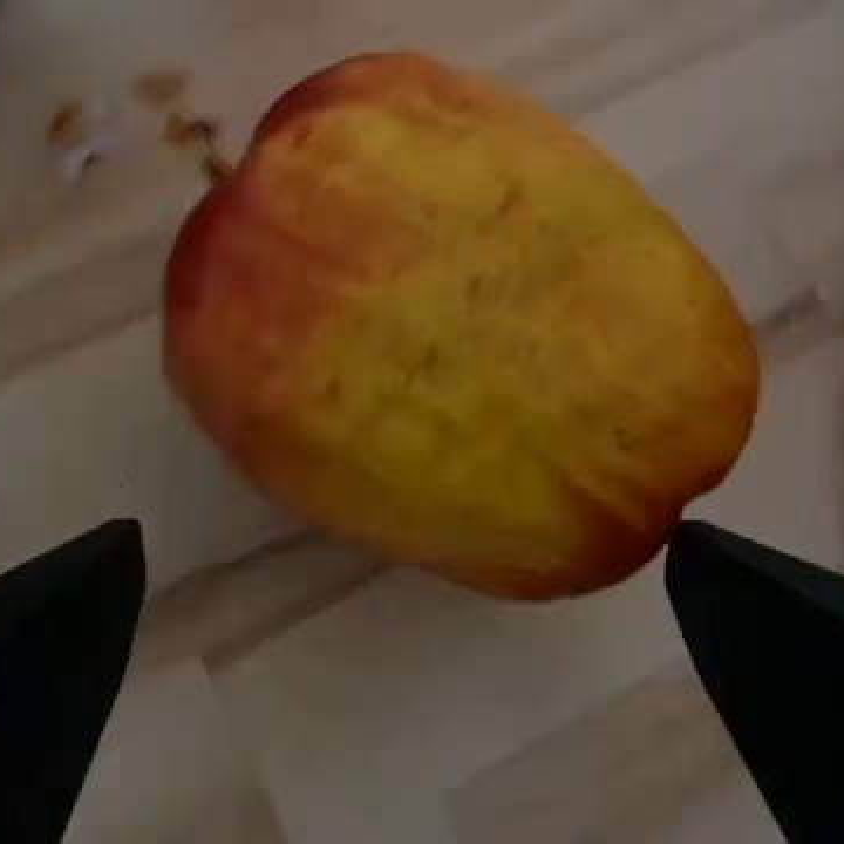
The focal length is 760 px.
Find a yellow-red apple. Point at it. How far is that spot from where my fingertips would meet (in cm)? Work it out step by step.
Where the fingertips would meet: at (420, 561), depth ≈ 11.0 cm
Yellow-red apple: at (460, 331), depth ≈ 9.3 cm
Ahead = object depth - fingertip depth = 9.3 - 11.0 = -1.7 cm
Right of the fingertips ≈ 0.3 cm
Down from the fingertips ≈ -3.1 cm
Distance = √(ahead² + right² + down²) = √((-1.7)² + 0.3² + (-3.1)²) = 3.5 cm
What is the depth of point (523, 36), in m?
0.18
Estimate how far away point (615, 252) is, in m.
0.10
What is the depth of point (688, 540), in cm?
10.2
